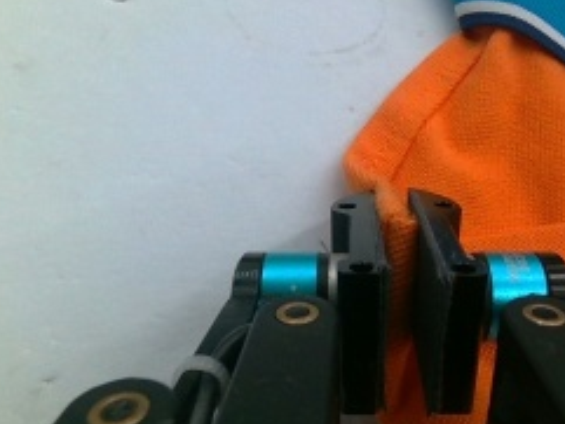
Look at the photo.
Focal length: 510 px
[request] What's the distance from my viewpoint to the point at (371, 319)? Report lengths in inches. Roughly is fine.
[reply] Estimated at 3 inches.
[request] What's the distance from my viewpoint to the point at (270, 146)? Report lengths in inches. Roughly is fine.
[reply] Estimated at 5 inches.
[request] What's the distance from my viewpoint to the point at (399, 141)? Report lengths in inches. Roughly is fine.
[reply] Estimated at 5 inches.
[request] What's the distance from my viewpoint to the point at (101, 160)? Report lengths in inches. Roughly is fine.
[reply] Estimated at 5 inches.
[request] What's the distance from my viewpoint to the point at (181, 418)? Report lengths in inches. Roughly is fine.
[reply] Estimated at 2 inches.
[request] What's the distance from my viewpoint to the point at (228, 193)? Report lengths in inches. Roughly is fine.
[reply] Estimated at 5 inches.
